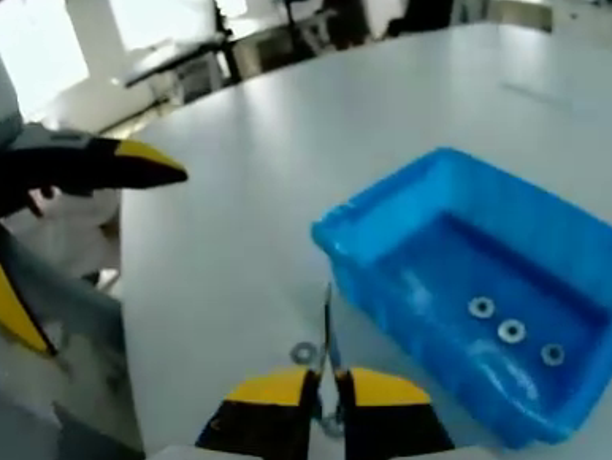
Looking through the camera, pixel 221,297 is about 243 millimetres away.
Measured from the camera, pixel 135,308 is 251 millimetres away.
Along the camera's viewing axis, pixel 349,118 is 432 millimetres out.
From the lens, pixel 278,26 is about 1890 millimetres away.
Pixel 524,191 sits 176 millimetres from the camera.
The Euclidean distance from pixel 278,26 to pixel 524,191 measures 2169 millimetres.
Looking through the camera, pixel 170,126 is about 602 millimetres away.
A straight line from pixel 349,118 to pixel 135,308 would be 346 millimetres long.
